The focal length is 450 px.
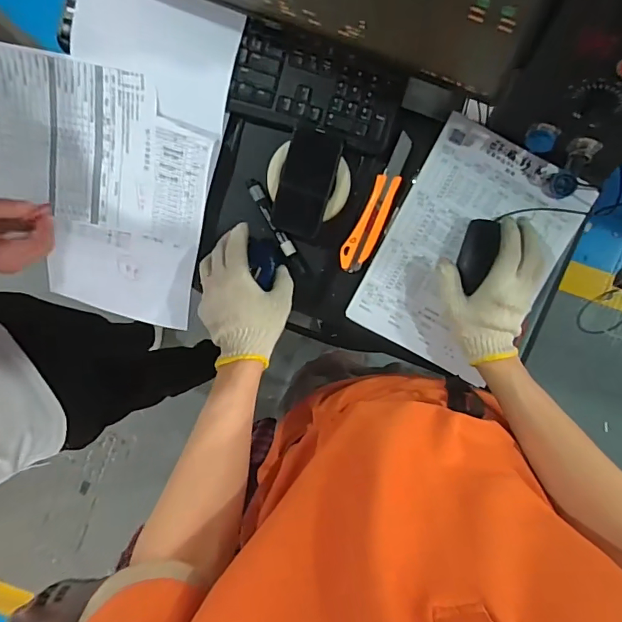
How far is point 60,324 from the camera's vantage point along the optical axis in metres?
0.950

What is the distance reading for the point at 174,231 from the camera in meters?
0.655

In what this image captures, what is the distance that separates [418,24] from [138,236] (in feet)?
1.506

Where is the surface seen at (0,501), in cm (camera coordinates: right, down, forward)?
(-105.3, 66.4, 166.9)

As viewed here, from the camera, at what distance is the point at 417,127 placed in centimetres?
56.6

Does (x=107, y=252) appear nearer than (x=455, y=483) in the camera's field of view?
No

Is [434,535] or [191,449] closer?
[434,535]

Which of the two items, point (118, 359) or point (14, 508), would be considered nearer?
point (118, 359)

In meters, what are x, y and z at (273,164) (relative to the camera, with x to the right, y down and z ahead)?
(-0.042, -0.188, 0.603)

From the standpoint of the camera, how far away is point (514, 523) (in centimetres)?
34.7

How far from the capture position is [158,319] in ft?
2.257

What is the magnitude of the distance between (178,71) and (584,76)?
18.67 inches

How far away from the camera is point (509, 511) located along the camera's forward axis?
36.6 centimetres

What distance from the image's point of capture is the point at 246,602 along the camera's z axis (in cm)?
28.2

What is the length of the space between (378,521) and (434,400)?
0.891ft

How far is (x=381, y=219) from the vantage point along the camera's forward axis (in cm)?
58.9

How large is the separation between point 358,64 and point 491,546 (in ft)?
1.776

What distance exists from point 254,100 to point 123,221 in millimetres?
247

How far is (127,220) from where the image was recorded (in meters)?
0.666

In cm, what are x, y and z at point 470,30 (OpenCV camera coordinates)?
(18.3, -31.5, 50.2)

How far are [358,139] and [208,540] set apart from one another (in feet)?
1.563

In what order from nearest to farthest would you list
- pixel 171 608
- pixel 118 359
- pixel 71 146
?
pixel 171 608 < pixel 71 146 < pixel 118 359

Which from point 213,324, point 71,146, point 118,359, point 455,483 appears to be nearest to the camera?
point 455,483
